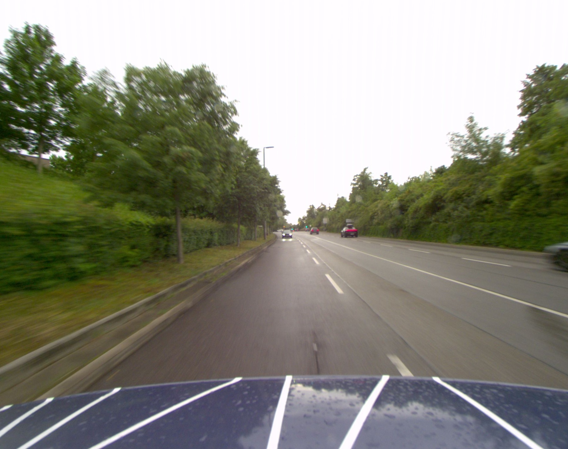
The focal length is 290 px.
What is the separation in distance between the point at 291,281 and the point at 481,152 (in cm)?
1885

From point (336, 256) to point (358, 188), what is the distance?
4548 centimetres

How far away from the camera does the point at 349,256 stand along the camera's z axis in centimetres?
1638

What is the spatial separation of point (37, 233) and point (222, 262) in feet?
23.9

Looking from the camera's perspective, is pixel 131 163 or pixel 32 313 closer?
pixel 32 313

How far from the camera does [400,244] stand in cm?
2491

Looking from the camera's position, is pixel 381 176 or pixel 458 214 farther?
pixel 381 176

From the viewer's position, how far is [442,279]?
28.2 feet

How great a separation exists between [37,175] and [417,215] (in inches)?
1117

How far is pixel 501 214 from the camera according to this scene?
1660 centimetres

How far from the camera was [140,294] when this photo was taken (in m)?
6.12

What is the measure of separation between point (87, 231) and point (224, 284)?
156 inches

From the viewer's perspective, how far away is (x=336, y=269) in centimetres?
1178

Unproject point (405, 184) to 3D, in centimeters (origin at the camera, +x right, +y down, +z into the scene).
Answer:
(1531, -497, 3571)

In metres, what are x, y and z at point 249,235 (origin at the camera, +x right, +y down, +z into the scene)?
(-3.28, 1.14, 28.12)

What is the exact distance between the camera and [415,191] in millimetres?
30712

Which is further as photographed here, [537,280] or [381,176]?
[381,176]

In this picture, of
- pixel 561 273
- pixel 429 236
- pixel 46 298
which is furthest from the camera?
pixel 429 236

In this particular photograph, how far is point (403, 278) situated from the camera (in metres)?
9.03

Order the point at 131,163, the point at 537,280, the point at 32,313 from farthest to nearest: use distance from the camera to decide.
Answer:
the point at 537,280
the point at 131,163
the point at 32,313

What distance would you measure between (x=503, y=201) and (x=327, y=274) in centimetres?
1278

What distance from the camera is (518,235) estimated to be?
559 inches

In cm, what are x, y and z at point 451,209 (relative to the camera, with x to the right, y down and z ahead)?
(1253, -108, 2114)
